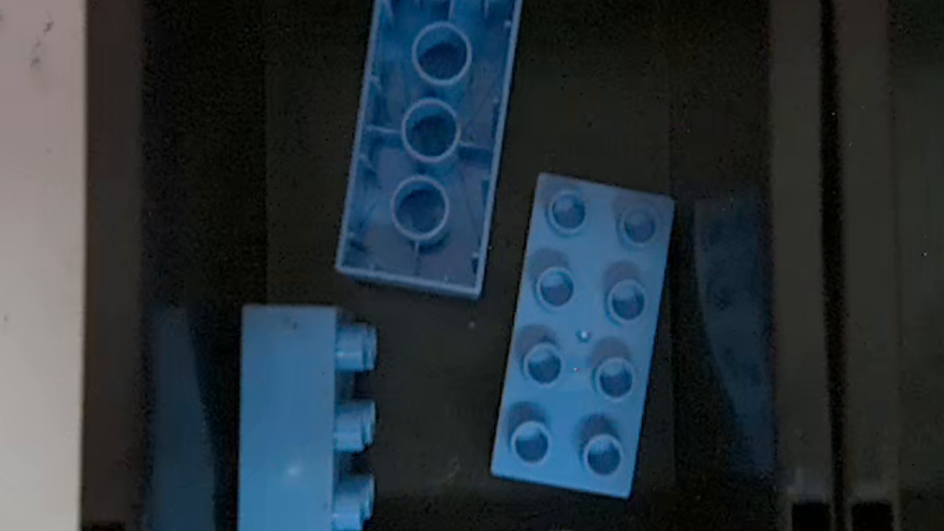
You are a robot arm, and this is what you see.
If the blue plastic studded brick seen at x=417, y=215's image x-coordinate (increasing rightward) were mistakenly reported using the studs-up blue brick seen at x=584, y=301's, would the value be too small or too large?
Too large
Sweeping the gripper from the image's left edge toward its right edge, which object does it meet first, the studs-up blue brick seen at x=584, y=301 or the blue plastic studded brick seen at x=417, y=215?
The blue plastic studded brick
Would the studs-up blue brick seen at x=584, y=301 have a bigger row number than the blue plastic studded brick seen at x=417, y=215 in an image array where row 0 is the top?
Yes
